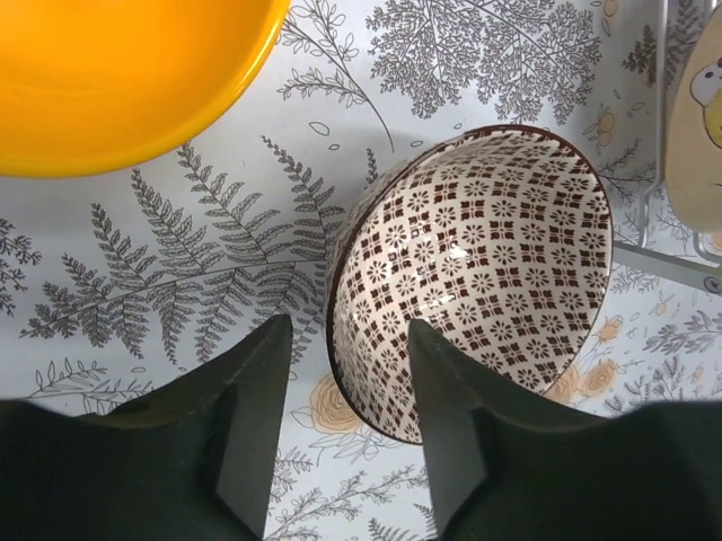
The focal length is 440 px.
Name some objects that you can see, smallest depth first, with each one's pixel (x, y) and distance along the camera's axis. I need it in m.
yellow bowl: [148, 114]; 0.106 m
white wire rack: [705, 277]; 0.195 m
brown patterned bowl: [496, 238]; 0.195 m

